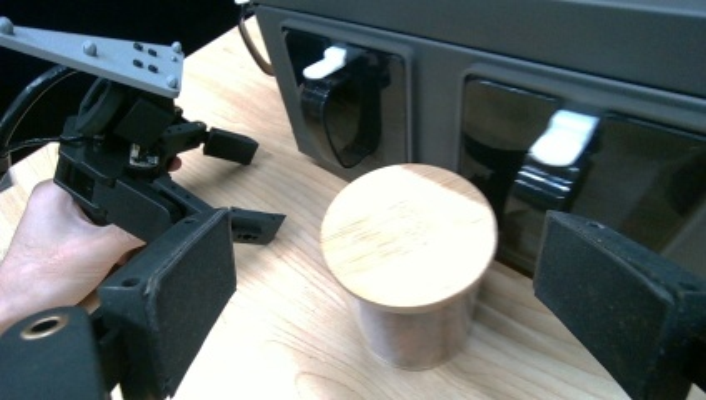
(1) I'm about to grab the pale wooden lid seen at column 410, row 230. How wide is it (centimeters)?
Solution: 6.5 centimeters
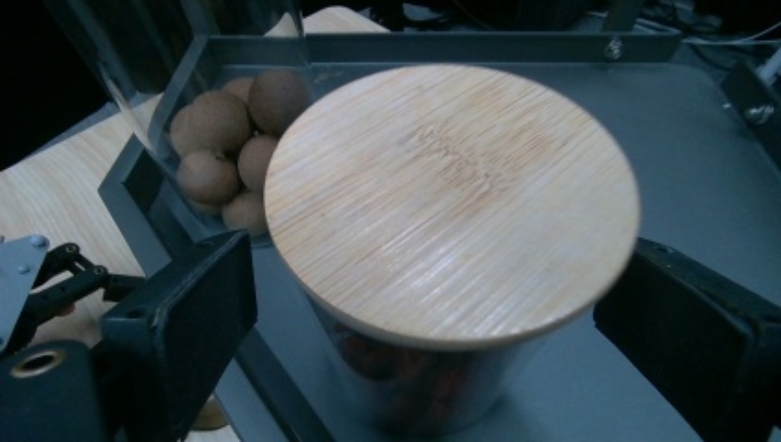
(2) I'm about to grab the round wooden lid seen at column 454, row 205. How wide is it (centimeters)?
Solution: 6.4 centimeters
